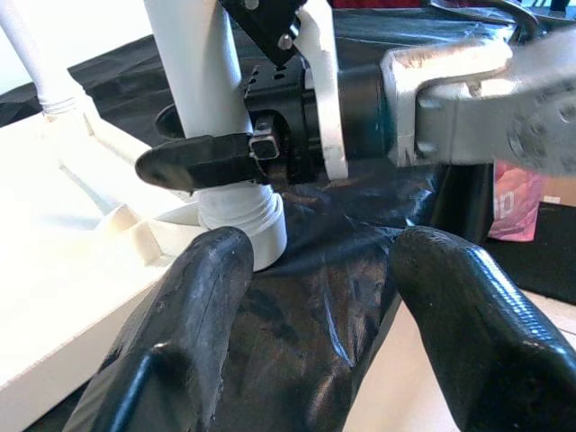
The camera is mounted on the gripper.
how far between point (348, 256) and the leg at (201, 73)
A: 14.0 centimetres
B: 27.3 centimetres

A

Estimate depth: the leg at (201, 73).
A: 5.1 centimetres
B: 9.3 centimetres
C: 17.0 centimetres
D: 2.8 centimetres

C

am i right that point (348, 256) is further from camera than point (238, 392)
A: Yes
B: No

A

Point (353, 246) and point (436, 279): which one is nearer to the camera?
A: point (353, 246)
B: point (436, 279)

B

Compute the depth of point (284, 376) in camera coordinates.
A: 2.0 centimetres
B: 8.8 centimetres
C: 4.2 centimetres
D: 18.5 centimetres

D

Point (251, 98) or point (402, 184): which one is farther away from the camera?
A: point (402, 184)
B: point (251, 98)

A

